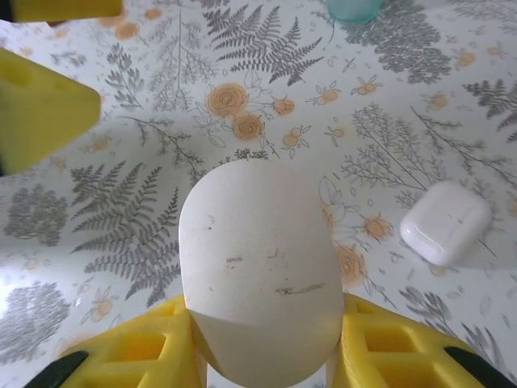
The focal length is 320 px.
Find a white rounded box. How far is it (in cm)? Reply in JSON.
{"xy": [449, 217], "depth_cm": 21.2}
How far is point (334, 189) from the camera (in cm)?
25.5
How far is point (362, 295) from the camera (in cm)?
21.9
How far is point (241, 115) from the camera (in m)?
0.299
